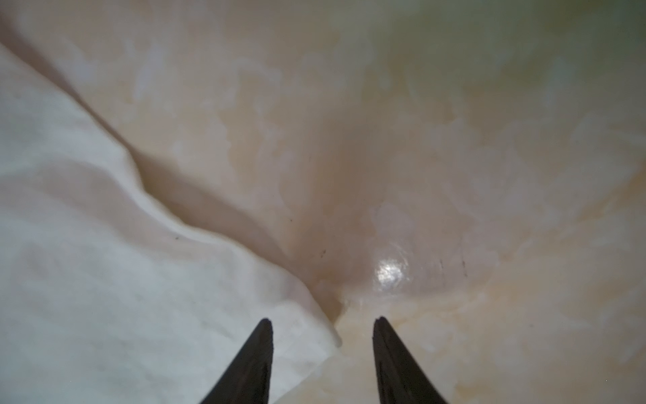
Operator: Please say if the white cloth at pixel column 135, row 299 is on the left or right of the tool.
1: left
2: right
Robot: 1
